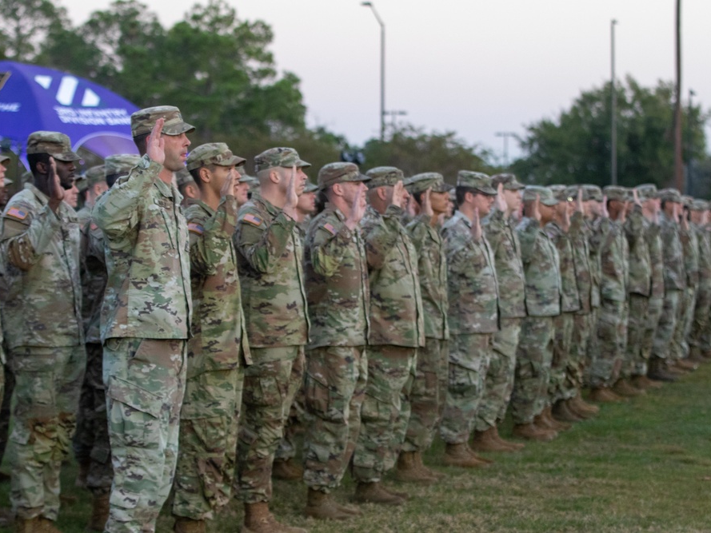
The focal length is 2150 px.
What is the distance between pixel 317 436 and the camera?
43.7 feet

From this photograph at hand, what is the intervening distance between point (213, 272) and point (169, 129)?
1.12 meters

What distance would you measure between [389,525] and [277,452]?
9.98 ft

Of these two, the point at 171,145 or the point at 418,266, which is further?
the point at 418,266

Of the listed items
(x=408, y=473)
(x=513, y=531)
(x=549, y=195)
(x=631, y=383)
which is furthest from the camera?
(x=631, y=383)

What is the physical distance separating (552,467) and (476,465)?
0.60 m

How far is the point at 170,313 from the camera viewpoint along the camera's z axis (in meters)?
10.3

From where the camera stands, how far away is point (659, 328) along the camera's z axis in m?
27.2

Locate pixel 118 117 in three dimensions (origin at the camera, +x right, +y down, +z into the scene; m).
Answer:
(-3.35, -2.11, 30.34)

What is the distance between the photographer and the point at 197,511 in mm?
11503

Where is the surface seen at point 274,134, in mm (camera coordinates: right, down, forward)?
(-2874, -4695, 76324)

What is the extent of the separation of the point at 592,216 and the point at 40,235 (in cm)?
1322

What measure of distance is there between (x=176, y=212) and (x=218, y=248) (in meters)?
0.69

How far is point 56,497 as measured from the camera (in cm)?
1208

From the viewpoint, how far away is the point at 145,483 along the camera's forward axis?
10.2 m

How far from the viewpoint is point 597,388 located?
24193 millimetres

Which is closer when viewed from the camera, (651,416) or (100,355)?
(100,355)

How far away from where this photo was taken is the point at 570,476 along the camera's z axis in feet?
52.4

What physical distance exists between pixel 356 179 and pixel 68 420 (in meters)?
2.70

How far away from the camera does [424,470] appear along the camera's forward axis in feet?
52.5

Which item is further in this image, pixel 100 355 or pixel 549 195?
pixel 549 195

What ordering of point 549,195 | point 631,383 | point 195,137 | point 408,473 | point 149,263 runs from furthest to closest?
point 195,137
point 631,383
point 549,195
point 408,473
point 149,263

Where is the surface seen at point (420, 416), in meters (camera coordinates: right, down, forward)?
(0.48, 1.11, 15.83)
